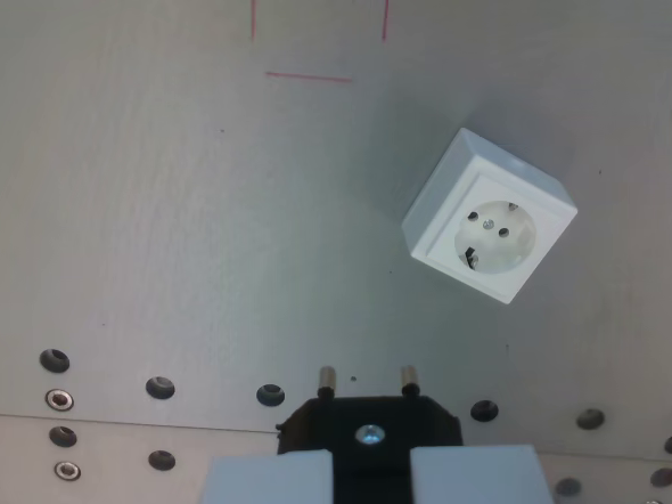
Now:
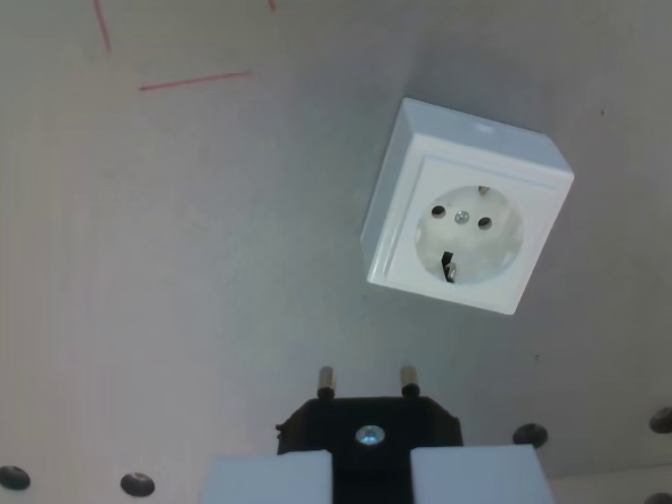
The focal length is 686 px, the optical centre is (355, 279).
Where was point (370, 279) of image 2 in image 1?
[413, 254]
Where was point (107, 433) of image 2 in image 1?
[149, 339]
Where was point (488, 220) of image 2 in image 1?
[506, 231]
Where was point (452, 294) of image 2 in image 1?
[471, 278]
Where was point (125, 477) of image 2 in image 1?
[150, 380]
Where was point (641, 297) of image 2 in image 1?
[594, 317]
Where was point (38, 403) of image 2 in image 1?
[99, 301]
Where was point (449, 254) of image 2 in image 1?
[472, 250]
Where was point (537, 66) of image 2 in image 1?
[562, 127]
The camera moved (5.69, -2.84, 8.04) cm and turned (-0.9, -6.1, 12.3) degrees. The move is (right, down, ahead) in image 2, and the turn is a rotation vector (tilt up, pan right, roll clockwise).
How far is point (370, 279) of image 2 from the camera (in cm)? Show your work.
Match in image 1: (413, 254)
Lens distortion: small
With the camera's turn undone = (413, 254) rotated by (0.9, 6.1, -12.3) degrees = (479, 223)
Parallax in x = 479 - 370 = 109 px
Pixels from centre = 479 - 355 = 124 px
Depth = (focal length * move right - pixels from centre * move ahead) / parallax = (686 * 5.69 - 124 * 8.04) / 109 = (3903.34 - 996.96) / 109 = 2906.38 / 109 = 26.7 cm
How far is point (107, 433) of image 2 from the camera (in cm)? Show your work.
Match in image 1: (149, 339)
Lens distortion: small
With the camera's turn undone = (149, 339) rotated by (0.9, 6.1, -12.3) degrees = (242, 361)
Parallax in x = 242 - 107 = 135 px
Pixels from centre = 242 - 355 = -113 px
Depth = (focal length * move right - pixels from centre * move ahead) / parallax = (686 * 5.69 - (-113) * 8.04) / 135 = (3903.34 - (-908.52)) / 135 = 4811.86 / 135 = 35.6 cm
